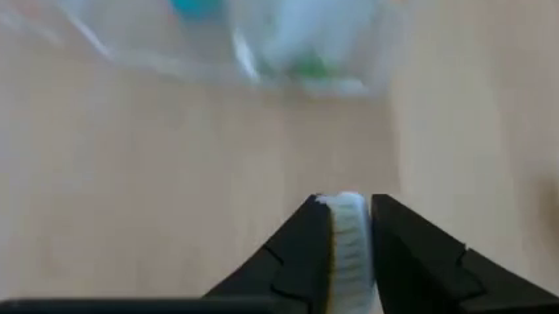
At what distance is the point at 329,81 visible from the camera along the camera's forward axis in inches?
7.27

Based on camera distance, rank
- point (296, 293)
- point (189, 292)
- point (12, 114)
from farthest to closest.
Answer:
point (12, 114) → point (189, 292) → point (296, 293)

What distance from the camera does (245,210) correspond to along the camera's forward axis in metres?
0.166

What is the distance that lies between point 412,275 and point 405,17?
0.512ft

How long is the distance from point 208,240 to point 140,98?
67mm

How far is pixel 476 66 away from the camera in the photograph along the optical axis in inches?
7.42

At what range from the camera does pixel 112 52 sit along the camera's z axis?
19.0 cm

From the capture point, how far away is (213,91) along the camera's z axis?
0.183 metres

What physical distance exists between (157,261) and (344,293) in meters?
0.086

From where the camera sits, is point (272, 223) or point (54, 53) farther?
point (54, 53)

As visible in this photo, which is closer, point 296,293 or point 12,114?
point 296,293

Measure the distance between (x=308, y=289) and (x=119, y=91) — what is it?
0.149 m

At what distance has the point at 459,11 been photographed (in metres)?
0.199

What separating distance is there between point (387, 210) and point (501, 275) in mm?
32

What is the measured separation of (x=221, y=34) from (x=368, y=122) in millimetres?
77

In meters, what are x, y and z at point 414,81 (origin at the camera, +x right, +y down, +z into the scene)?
(0.060, -0.034, 0.185)

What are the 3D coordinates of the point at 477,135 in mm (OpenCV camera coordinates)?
(85, -9, 177)

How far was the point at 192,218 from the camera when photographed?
0.165 m

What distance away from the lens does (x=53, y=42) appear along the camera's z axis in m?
0.192

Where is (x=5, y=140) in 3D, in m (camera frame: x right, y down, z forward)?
(-0.109, -0.007, 0.176)

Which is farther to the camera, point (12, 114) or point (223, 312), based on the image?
point (12, 114)

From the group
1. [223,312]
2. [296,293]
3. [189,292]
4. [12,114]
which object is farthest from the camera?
[12,114]

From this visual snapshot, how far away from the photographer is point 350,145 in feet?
0.572
